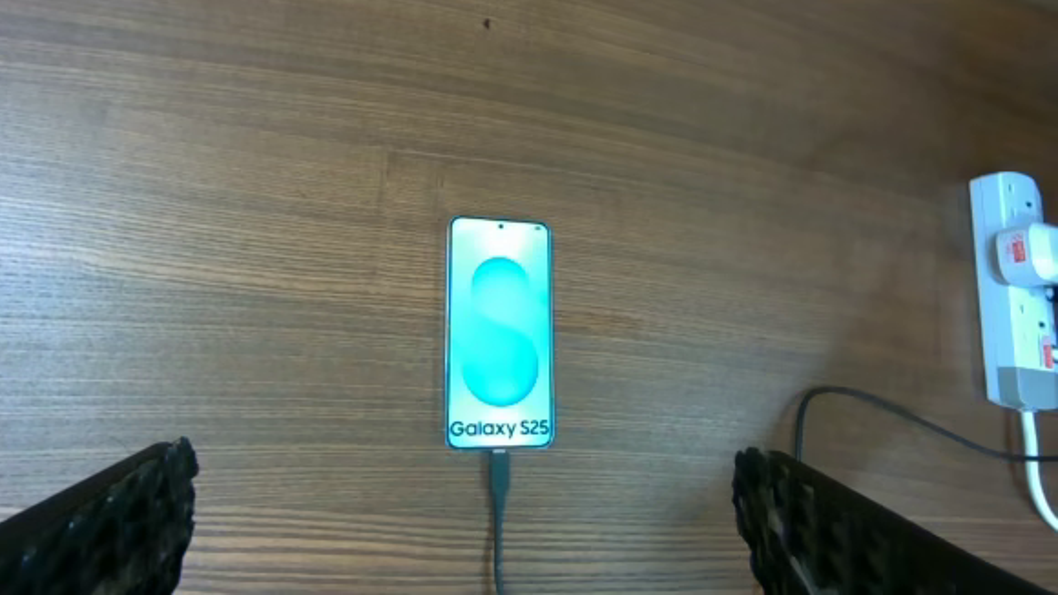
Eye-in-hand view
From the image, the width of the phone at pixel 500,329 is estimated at 70 mm.
